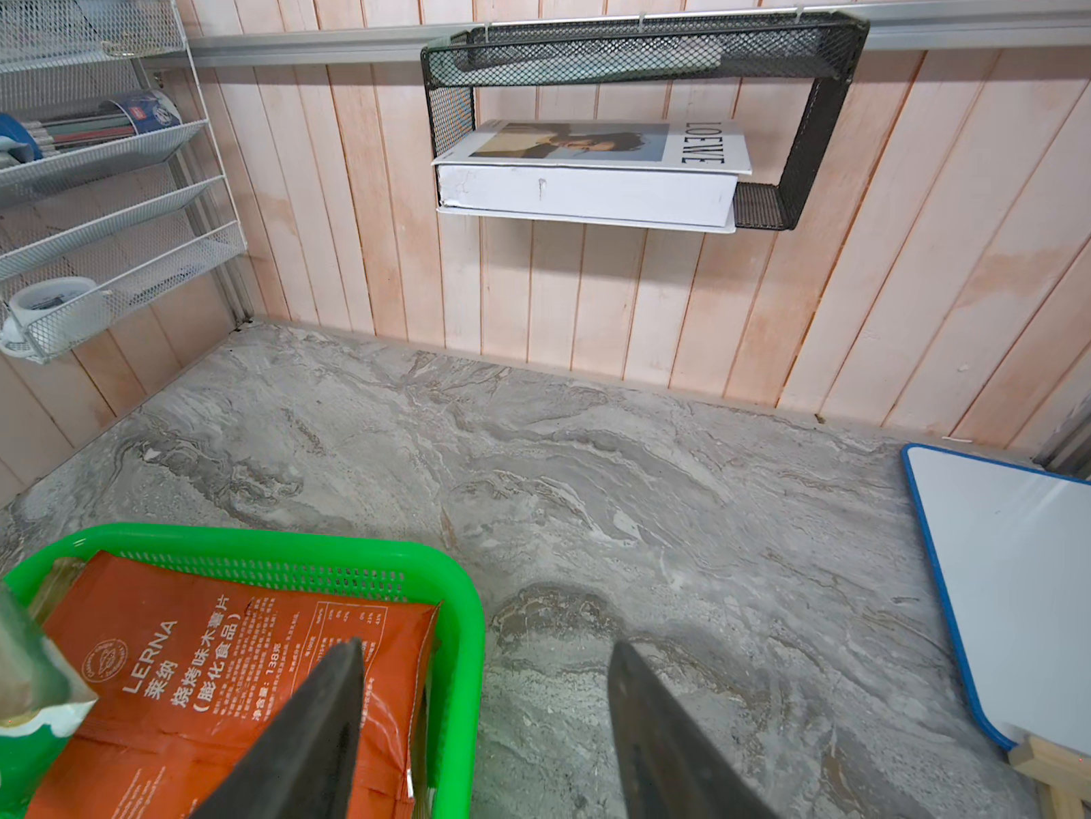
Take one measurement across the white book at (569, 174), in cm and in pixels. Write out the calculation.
Physical size ~ 25.7 cm
Edges: (438, 174), (736, 176)
Apparent size = sqrt((736 - 438)**2 + (176 - 174)**2) = 298 px
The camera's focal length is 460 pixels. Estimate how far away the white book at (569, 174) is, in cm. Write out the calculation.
Distance = focal length * physical size / apparent size = 460 * 25.7 / 298 = 39.7 cm
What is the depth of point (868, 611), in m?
0.40
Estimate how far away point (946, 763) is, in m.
0.32
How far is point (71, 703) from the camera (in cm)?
27.0
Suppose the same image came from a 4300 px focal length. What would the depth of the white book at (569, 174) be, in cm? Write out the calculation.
Distance = focal length * physical size / apparent size = 4300 * 25.7 / 298 = 370.8 cm
